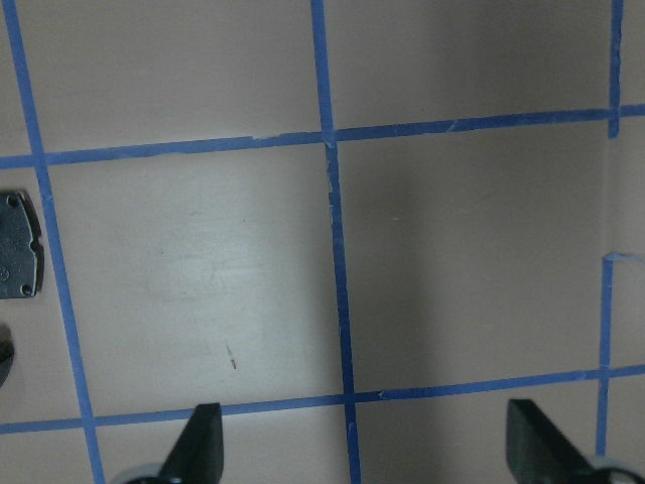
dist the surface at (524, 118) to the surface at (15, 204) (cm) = 43.0
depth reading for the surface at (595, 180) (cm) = 40.5
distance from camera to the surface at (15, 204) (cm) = 38.5
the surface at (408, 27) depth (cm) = 37.8
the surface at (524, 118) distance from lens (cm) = 39.4
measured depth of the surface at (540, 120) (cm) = 39.4
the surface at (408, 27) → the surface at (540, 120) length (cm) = 13.5
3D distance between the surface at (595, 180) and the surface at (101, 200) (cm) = 42.4
